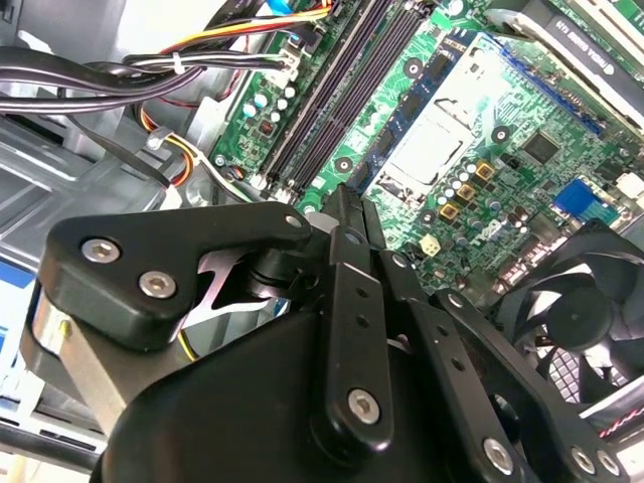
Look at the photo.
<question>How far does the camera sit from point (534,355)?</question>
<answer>The distance between the lens and point (534,355) is 25.1 centimetres.</answer>
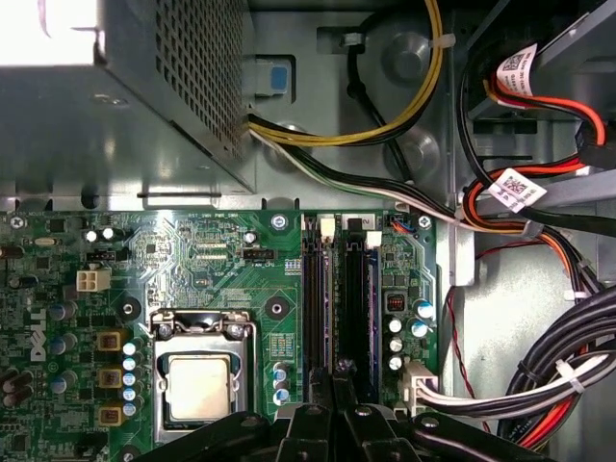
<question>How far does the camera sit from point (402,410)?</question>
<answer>The distance between the lens and point (402,410) is 17.6 centimetres.</answer>
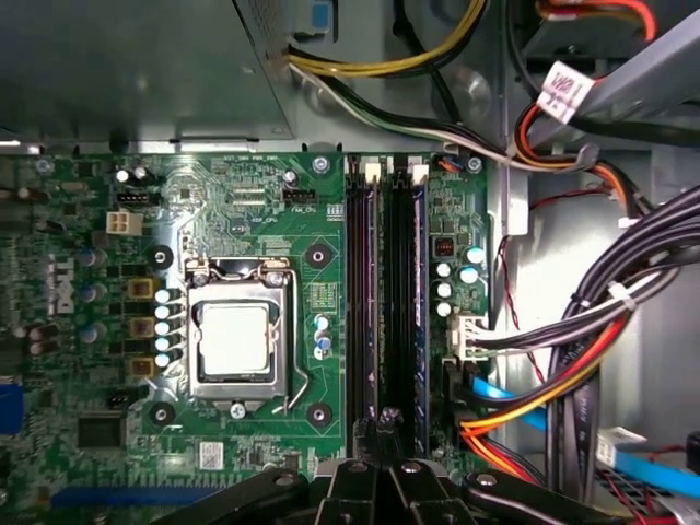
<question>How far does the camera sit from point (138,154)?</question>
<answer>The distance between the lens and point (138,154) is 20.6 centimetres.</answer>
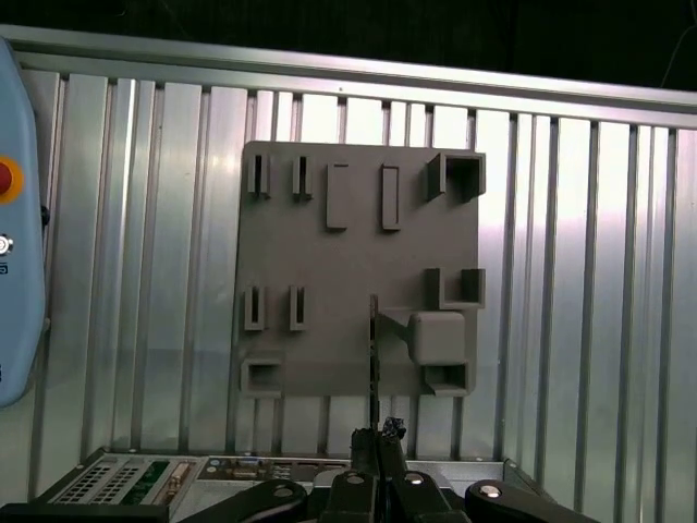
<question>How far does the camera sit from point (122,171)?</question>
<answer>The distance between the lens and point (122,171) is 36.0 centimetres.</answer>
